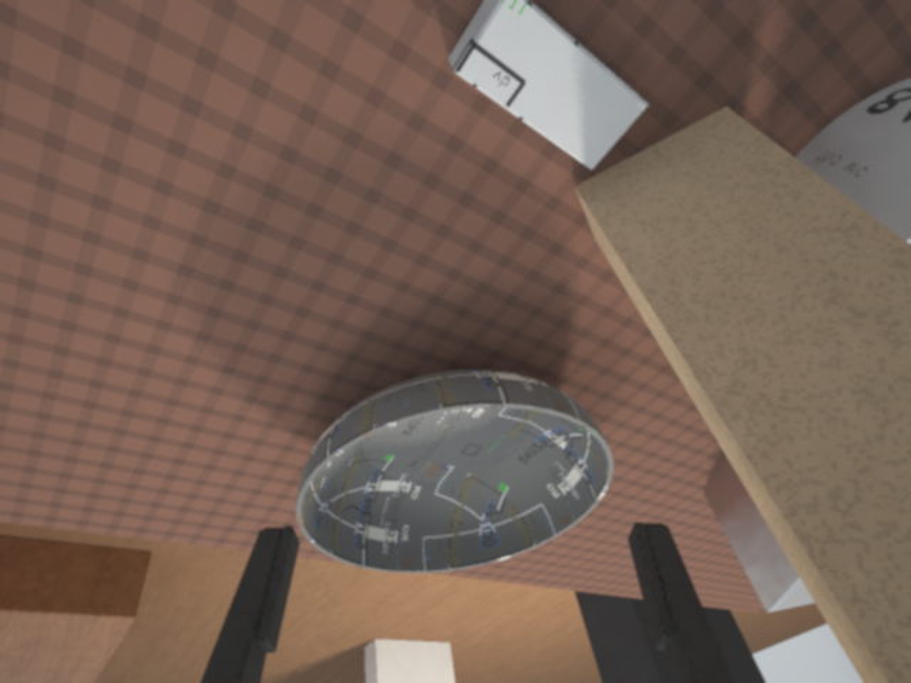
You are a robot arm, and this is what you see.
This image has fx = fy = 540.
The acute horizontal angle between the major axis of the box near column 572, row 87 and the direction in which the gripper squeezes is 36 degrees.
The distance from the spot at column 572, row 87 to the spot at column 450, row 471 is 8.2 inches.
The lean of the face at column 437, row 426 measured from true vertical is 90 degrees.
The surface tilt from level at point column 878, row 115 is 76 degrees.
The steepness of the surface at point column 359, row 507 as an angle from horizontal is 46 degrees.
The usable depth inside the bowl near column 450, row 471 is 1.5 inches.
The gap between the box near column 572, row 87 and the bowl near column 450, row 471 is 3.3 inches.
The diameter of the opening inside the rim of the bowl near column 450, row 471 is 5.5 inches.
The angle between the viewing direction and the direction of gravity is 45 degrees.
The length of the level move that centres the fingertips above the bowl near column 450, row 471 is 4.2 inches.
